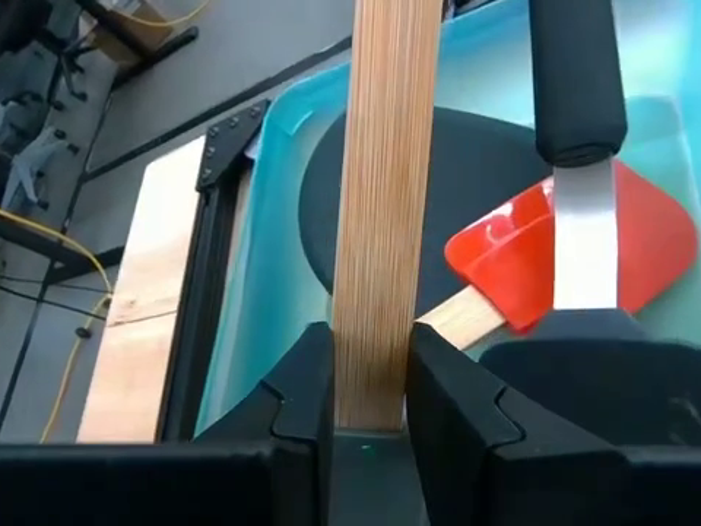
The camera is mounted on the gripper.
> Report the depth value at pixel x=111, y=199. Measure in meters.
2.345 m
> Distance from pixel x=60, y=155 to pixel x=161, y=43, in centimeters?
97.8 cm
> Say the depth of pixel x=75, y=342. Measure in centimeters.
198.8 cm
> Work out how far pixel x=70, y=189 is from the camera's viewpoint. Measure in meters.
2.654 m
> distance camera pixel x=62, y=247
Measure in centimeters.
200.3 cm
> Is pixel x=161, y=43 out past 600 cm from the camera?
no
